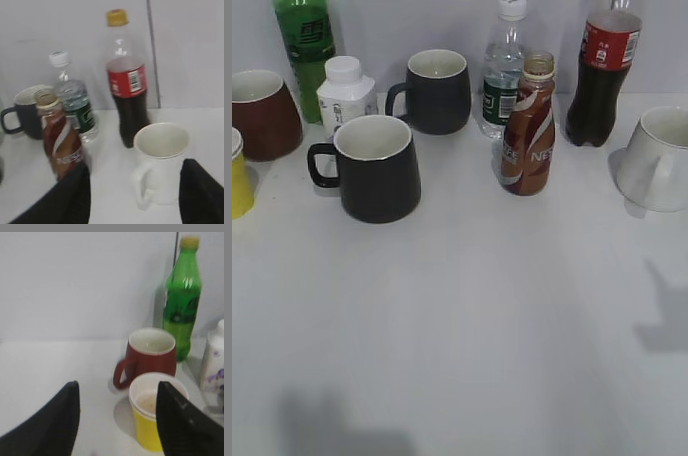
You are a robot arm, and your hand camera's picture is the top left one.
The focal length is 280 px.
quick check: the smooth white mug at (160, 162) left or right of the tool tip right
